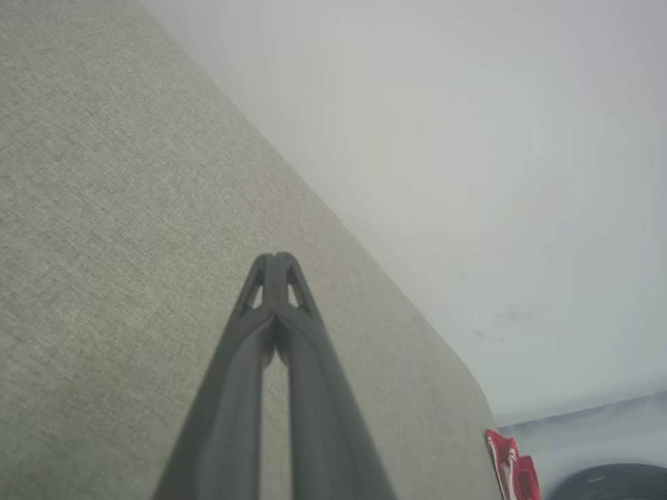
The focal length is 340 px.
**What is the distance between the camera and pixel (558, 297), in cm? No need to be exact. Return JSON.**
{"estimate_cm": 83}

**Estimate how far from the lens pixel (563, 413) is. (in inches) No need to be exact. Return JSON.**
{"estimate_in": 45}

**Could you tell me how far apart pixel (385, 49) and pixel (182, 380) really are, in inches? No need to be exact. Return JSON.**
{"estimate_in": 21}

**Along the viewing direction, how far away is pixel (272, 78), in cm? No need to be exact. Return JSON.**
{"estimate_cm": 54}

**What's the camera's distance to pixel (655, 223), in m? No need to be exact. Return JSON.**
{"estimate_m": 0.70}

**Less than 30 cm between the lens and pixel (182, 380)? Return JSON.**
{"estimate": true}

